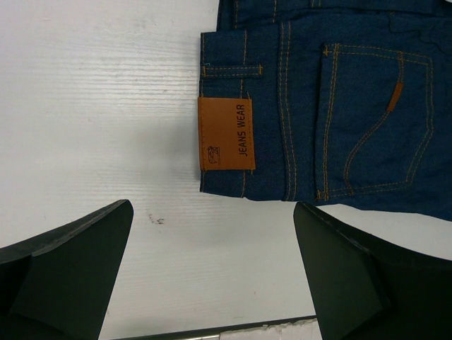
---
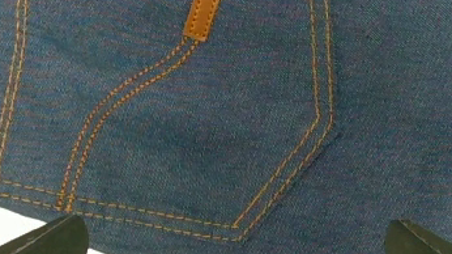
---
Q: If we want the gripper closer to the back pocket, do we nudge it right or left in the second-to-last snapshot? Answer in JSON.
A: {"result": "right"}
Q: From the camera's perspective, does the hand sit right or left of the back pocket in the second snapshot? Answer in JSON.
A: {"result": "right"}
